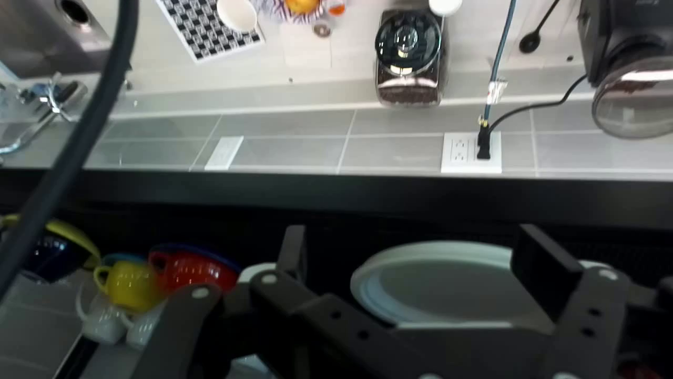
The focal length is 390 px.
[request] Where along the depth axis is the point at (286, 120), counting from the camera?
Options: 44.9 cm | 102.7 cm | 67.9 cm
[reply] 102.7 cm
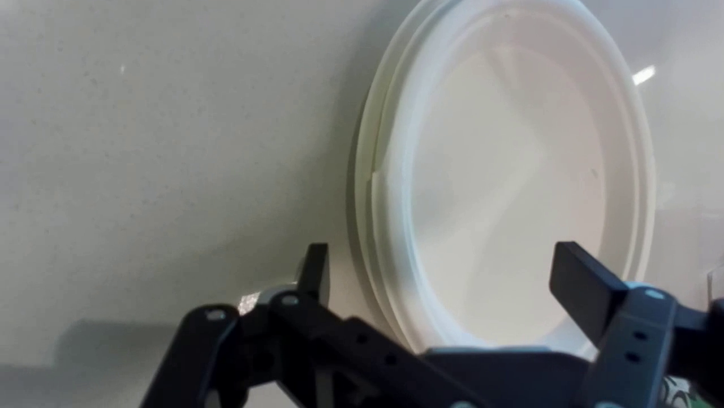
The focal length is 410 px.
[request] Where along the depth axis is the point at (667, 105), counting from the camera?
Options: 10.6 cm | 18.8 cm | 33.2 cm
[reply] 33.2 cm
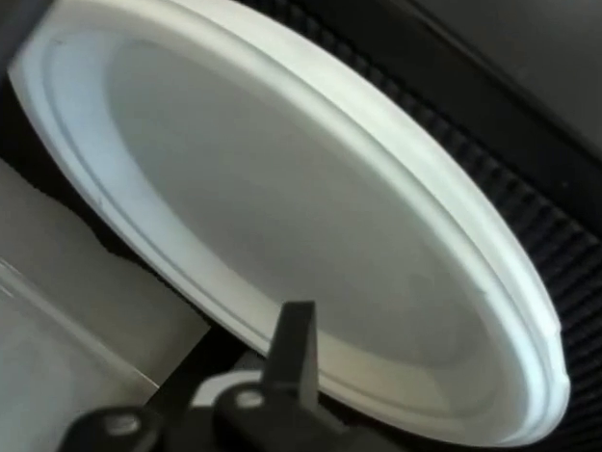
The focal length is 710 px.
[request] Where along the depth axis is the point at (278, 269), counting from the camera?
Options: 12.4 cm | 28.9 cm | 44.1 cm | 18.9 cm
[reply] 28.9 cm
